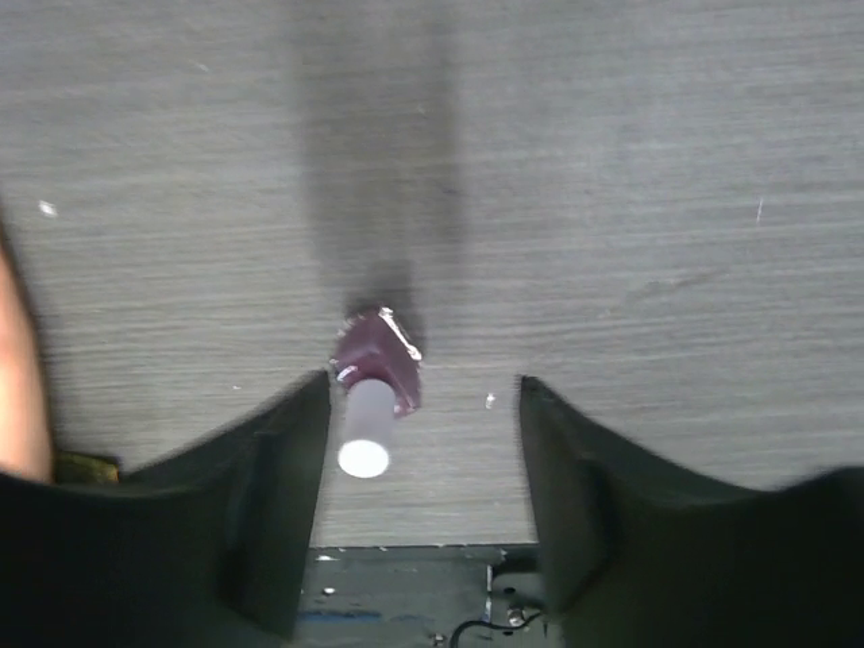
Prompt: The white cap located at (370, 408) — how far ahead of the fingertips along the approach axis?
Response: 0.6 centimetres forward.

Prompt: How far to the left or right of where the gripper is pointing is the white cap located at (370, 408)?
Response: Should be 1.7 centimetres to the left.

